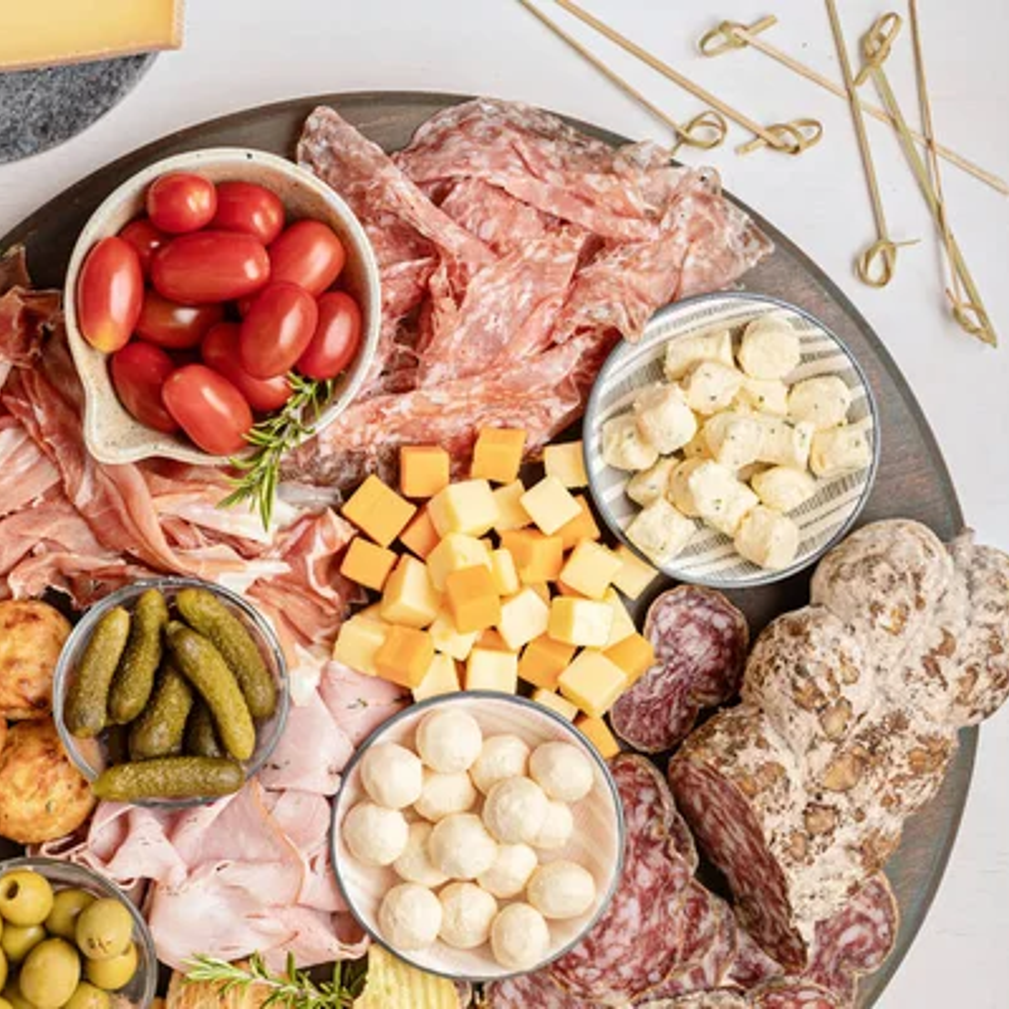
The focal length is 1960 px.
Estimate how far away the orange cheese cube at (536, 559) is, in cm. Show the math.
Opposite edges: (501, 546), (563, 546)
Real span ≈ 2.3 cm
Span in the image = 563 − 501 = 62 px
Depth = focal length × real span / span in the image = 1960 × 2.3 / 62 = 72.7 cm
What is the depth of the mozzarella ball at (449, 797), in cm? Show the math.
Opposite edges: (416, 800), (476, 800)
Real span ≈ 2.2 cm
Span in the image = 476 − 416 = 60 px
Depth = focal length × real span / span in the image = 1960 × 2.2 / 60 = 71.9 cm
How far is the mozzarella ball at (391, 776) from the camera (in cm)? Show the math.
Opposite edges: (390, 742), (390, 809)
Real span ≈ 2.4 cm
Span in the image = 809 − 742 = 67 px
Depth = focal length × real span / span in the image = 1960 × 2.4 / 67 = 70.2 cm
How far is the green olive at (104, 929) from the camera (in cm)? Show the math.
Opposite edges: (104, 898), (104, 960)
Real span ≈ 2.2 cm
Span in the image = 960 − 898 = 62 px
Depth = focal length × real span / span in the image = 1960 × 2.2 / 62 = 69.5 cm
